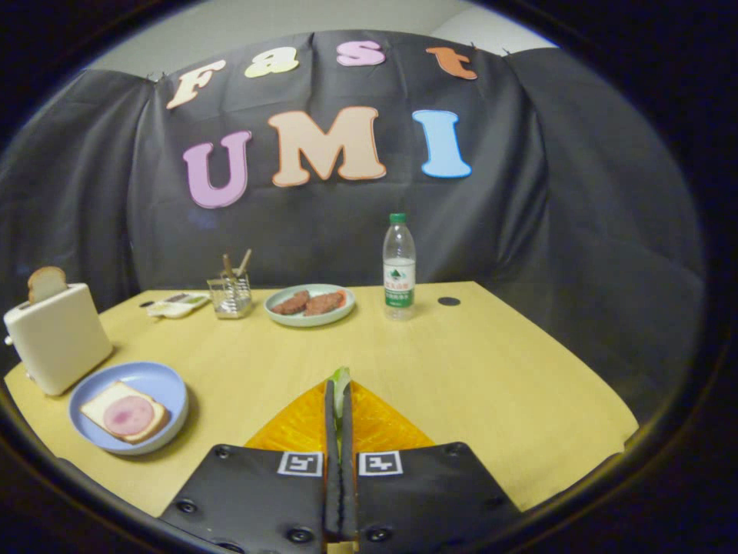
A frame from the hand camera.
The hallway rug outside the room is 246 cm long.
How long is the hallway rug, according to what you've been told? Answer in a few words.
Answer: 246 cm long
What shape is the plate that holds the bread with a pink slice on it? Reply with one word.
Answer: Round
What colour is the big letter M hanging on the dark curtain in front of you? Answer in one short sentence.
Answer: The letter M is a peachy orange.
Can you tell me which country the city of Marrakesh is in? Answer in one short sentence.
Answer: Marrakesh is in Morocco.
Work out how far the blue plate near (167, 385) is from the spot at pixel (519, 282). Measure in cm.
Answer: 105.1 cm
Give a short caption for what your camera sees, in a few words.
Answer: Gripper facing a breakfast table
Which is farther away in this picture, the blue plate near (167, 385) or the spot at pixel (334, 228)?
Answer: the spot at pixel (334, 228)
